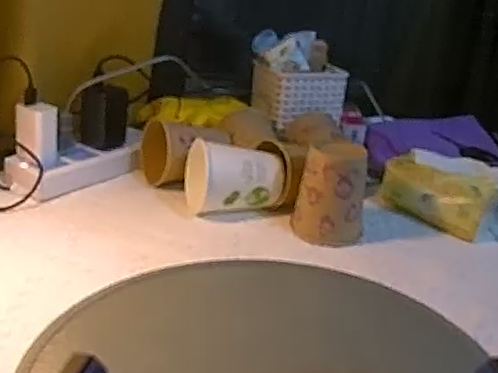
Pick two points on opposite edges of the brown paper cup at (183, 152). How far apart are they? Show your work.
True size ≈ 5.9 cm
Opposite edges: (179, 180), (188, 125)
Size in pixels = √((188 - 179)² + (180 - 125)²) = 56 px
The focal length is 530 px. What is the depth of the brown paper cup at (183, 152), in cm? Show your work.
Distance from the camera = focal length · true size / size in pixels = 530 · 5.9 / 56 = 55.8 cm
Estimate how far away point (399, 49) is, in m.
1.136
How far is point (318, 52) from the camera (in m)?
0.654
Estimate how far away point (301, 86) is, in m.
0.639
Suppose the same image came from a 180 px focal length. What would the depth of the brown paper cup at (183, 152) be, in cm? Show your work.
Distance from the camera = focal length · true size / size in pixels = 180 · 5.9 / 56 = 19.0 cm
